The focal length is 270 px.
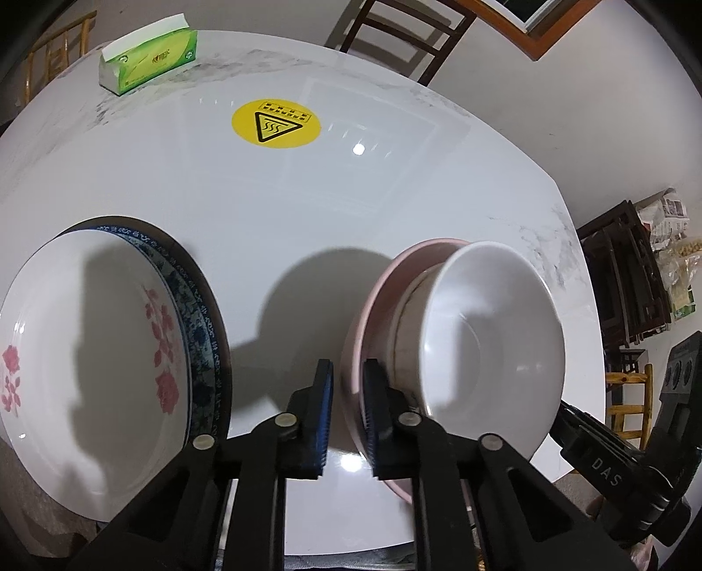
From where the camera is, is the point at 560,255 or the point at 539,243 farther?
the point at 560,255

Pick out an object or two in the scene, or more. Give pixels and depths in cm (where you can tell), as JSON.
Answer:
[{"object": "yellow hot-surface sticker", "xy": [275, 124], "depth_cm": 23.3}, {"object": "blue-patterned plate", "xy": [202, 325], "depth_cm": 13.3}, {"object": "white bowl", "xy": [492, 334], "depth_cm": 15.8}, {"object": "green tissue pack", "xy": [148, 54]}, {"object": "pink bowl", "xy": [374, 328]}]

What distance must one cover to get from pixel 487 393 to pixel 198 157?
29.4 centimetres

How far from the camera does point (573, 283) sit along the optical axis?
0.380m

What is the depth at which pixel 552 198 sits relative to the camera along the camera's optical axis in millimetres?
484

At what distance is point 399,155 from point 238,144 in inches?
7.12

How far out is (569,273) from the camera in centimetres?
38.5

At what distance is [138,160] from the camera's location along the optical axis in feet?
0.545

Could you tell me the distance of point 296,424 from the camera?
0.248 feet

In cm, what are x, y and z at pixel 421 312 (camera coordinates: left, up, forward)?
(-2.7, -0.5, 9.9)

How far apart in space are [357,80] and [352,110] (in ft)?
0.368

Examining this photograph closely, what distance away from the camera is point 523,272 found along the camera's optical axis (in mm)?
131

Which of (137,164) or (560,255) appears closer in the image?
(137,164)

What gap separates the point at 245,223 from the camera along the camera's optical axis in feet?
0.616

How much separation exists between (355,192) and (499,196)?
26.3cm

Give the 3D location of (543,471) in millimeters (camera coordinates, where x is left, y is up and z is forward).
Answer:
(-251, -225, 227)

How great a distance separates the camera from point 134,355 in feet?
0.393

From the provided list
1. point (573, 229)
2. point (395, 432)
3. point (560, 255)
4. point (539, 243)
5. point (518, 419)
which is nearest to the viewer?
point (395, 432)
